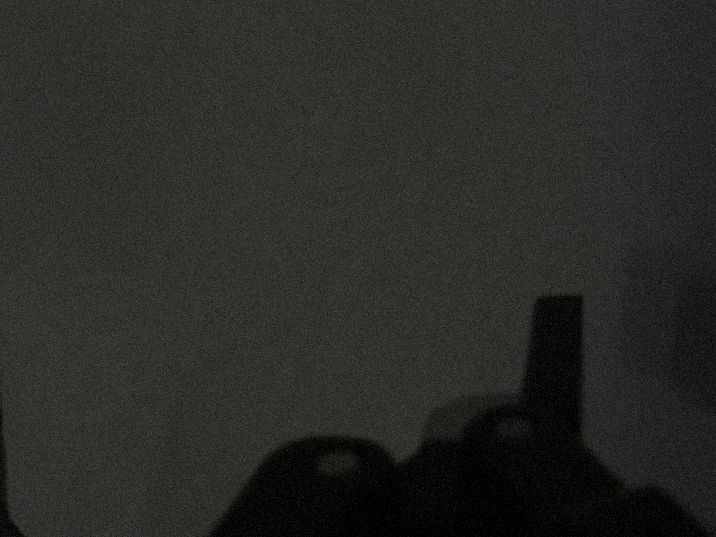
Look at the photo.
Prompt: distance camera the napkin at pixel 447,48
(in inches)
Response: 7.2 in

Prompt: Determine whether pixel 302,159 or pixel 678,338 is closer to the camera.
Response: Pixel 678,338

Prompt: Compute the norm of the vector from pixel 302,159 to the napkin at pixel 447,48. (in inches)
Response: 1.4 in

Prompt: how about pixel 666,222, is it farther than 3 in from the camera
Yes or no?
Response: Yes

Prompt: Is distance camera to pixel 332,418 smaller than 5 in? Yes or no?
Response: No

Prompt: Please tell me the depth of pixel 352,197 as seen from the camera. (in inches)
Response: 7.9 in

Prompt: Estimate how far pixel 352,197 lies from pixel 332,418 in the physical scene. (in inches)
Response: 1.7 in

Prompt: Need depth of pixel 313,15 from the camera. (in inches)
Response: 7.7 in

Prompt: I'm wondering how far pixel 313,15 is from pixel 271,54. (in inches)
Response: 0.4 in

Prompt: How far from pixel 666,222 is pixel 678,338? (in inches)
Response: 0.8 in

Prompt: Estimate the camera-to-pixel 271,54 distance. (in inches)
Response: 7.9 in

